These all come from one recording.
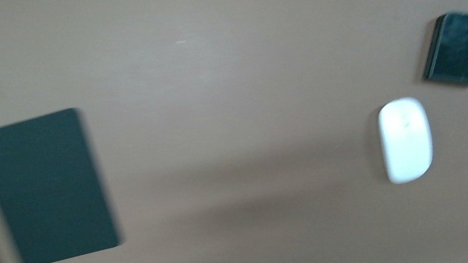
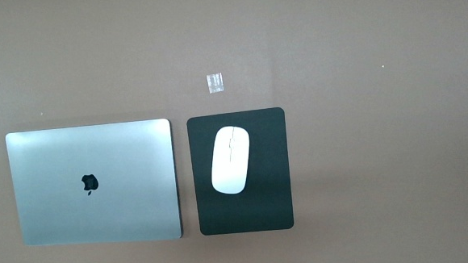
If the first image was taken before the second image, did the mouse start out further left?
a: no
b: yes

a: no

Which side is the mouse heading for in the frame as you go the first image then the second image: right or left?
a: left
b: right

a: left

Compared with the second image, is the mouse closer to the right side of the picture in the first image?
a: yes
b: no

a: yes

